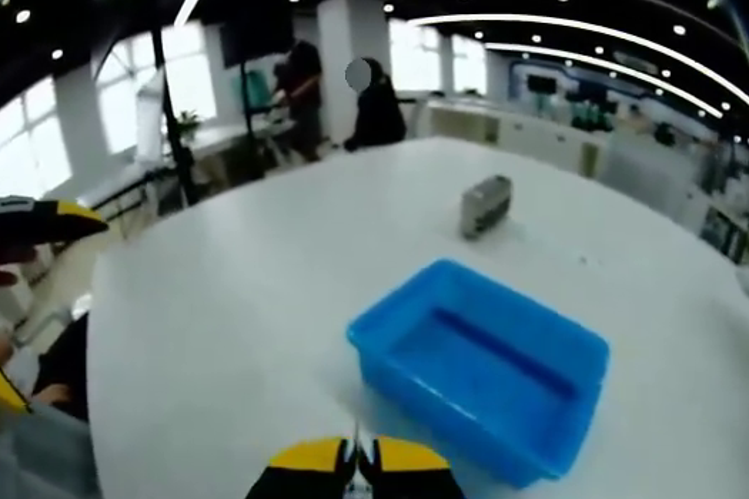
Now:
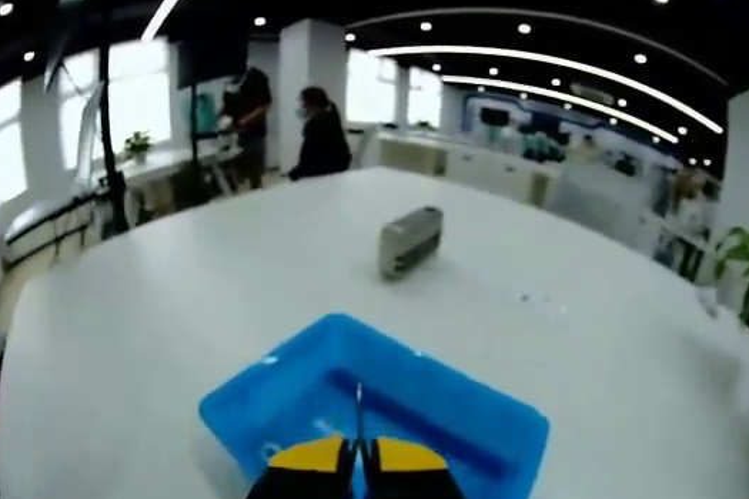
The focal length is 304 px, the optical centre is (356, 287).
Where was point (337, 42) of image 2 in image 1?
[376, 13]
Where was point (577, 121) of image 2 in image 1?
[623, 90]
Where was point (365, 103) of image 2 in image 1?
[411, 72]
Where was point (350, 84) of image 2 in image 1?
[393, 54]
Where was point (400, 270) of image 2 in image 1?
[478, 230]
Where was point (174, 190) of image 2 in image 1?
[227, 165]
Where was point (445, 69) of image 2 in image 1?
[488, 36]
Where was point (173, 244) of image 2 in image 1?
[257, 211]
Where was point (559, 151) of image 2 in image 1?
[608, 121]
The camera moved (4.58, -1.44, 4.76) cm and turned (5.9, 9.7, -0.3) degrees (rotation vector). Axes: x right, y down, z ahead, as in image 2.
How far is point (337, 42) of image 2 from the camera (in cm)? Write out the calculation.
In image 1: (376, 13)
Lens distortion: too large to triangulate
Depth ≈ 269.1 cm
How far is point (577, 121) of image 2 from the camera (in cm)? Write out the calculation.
In image 1: (623, 90)
Lens distortion: too large to triangulate
Depth ≈ 317.9 cm
